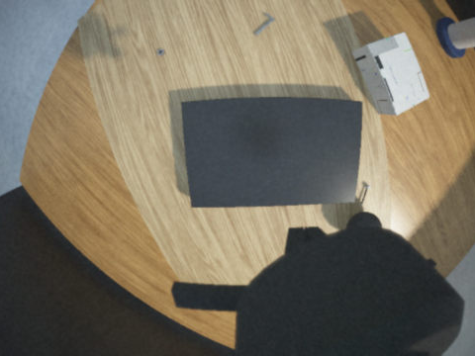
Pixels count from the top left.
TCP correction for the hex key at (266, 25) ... 0.1 centimetres left, 19.8 centimetres up
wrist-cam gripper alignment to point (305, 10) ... 6.0 centimetres right, 23.3 centimetres up
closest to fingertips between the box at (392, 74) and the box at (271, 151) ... The box at (271, 151)
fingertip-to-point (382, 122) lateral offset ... 19.5 centimetres right
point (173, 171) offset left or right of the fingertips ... 14.6 centimetres left
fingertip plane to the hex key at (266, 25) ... 21.0 centimetres
